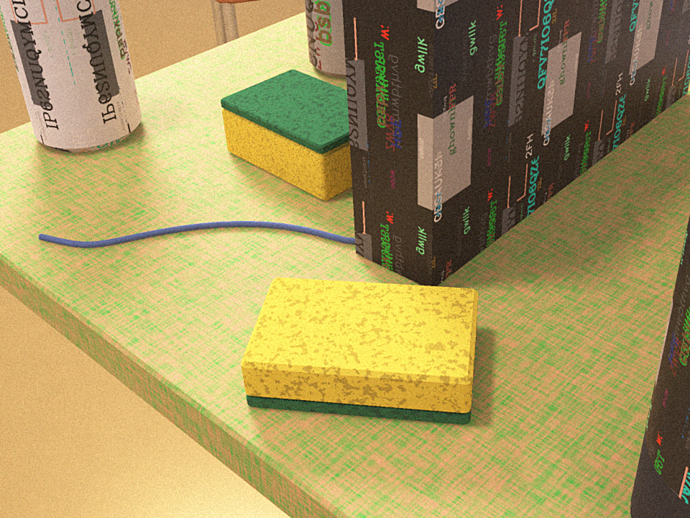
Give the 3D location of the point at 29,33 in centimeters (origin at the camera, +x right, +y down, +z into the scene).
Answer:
(-19.5, -13.9, 54.4)

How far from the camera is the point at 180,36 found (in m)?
2.96

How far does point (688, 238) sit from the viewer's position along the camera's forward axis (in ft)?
0.85

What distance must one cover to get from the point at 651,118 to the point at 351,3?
279 mm

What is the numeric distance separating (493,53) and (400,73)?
0.162 ft

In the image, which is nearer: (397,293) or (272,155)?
(397,293)

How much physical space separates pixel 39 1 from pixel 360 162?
0.776 feet

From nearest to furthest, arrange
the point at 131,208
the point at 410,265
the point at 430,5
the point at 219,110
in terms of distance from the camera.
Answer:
the point at 430,5 → the point at 410,265 → the point at 131,208 → the point at 219,110

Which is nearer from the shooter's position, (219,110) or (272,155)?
(272,155)

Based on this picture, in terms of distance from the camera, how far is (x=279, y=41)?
0.74m

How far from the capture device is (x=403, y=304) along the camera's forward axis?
1.321 feet

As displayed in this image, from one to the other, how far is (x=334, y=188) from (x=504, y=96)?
0.430 ft

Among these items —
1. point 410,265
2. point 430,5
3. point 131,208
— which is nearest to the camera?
point 430,5

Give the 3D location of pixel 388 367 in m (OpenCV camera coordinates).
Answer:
(0.018, 0.045, 0.369)

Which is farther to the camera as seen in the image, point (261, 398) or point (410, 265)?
point (410, 265)

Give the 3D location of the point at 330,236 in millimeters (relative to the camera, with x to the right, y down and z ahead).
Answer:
(-8, -13, 493)

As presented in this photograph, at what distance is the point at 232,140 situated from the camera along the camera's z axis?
1.883 feet

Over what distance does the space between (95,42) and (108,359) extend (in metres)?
0.22

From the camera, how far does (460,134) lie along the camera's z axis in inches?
16.46

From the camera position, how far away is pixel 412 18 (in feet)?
1.24

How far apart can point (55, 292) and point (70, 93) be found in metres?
0.16

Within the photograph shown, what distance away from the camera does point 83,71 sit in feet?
1.84

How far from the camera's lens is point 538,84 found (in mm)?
457
